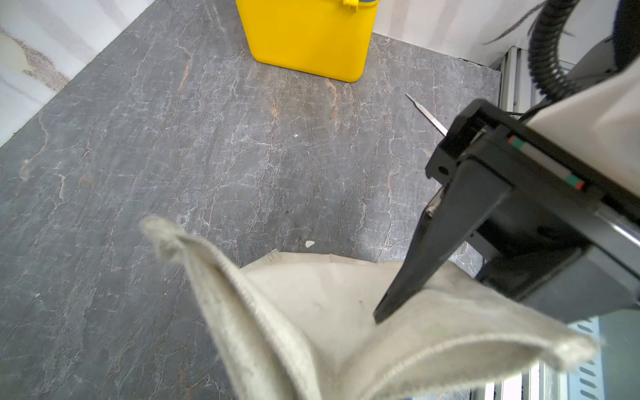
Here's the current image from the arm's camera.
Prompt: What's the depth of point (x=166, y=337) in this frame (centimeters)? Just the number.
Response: 25

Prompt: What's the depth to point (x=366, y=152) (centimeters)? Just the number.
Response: 34

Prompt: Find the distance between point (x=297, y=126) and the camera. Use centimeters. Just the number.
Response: 34

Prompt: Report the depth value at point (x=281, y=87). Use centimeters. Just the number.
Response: 37

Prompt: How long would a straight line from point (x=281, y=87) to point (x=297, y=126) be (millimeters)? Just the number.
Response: 76

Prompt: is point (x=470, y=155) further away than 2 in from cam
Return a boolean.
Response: true

